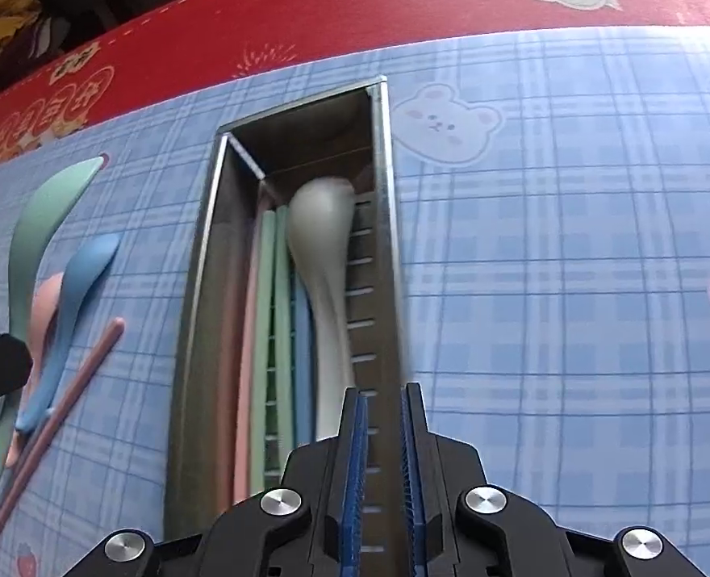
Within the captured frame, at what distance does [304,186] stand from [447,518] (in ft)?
0.64

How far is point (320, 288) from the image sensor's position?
218 mm

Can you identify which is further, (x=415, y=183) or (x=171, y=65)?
(x=171, y=65)

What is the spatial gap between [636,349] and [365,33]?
0.27 m

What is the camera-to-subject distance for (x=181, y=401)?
0.18m

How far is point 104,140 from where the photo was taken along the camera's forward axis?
38.6 cm

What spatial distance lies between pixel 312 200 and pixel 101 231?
18.7 centimetres

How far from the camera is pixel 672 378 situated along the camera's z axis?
0.16m

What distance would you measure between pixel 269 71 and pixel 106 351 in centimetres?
22.1

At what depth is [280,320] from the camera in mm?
223

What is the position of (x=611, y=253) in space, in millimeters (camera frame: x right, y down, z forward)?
(106, -14, 188)

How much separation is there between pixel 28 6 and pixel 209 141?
995 mm

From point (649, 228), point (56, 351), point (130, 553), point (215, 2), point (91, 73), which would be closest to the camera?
point (130, 553)

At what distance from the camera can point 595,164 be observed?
0.682ft

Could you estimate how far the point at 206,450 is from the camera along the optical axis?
18.8cm

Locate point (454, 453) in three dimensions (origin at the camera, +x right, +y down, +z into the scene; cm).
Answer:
(1.9, 3.2, 9.2)

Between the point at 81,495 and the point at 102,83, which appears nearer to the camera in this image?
the point at 81,495

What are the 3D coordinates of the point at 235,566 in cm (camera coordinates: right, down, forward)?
(-1.8, 4.0, 6.3)

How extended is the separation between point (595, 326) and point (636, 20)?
20.6 cm

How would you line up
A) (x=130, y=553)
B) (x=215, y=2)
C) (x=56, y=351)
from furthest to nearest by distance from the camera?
(x=215, y=2), (x=56, y=351), (x=130, y=553)

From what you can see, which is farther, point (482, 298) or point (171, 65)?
point (171, 65)

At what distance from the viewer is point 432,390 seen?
191mm

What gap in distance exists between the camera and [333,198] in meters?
0.23
